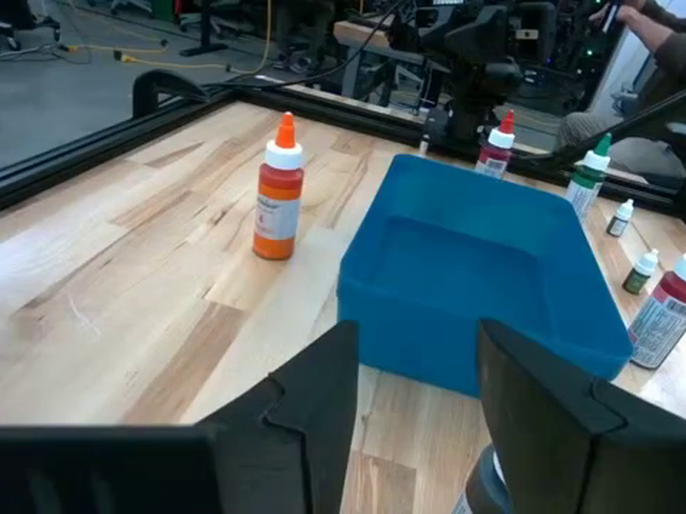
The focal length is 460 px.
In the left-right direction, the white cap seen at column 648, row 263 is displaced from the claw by 261 mm right.
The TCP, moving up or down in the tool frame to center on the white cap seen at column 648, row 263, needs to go 105 mm down.
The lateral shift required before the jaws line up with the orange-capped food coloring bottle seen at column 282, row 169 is 84 mm left.
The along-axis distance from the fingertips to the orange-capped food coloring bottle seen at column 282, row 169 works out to 257 mm.
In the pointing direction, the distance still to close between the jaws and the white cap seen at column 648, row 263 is 342 mm.
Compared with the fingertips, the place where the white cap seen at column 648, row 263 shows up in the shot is higher.
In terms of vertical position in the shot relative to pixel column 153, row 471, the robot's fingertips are further up.
